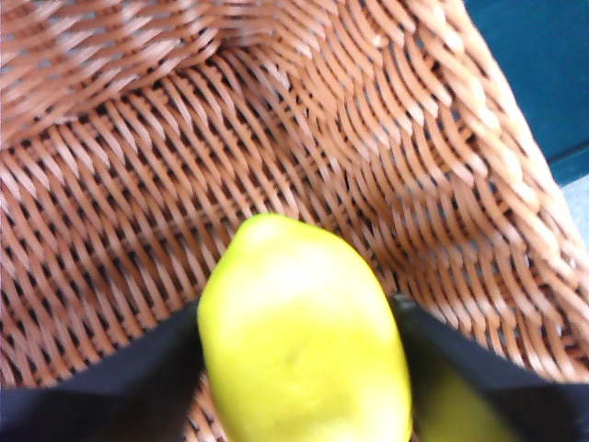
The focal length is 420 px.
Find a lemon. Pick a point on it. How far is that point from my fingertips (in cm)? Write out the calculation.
Where the fingertips would meet: pixel (301, 305), depth ≈ 13.3 cm
Lemon: pixel (306, 363), depth ≈ 9.4 cm
Forward = object depth - fingertip depth = 9.4 - 13.3 = -3.9 cm
Right of the fingertips ≈ 0.1 cm
Down from the fingertips ≈ 0.5 cm
Total distance = sqrt(forward^2 + right^2 + down^2) = sqrt((-3.9)^2 + 0.1^2 + 0.5^2) = 3.9 cm
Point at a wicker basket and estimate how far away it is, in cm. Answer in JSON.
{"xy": [162, 122], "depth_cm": 15.4}
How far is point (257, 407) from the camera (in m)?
0.092
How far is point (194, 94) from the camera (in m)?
0.156
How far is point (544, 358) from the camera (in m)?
0.122
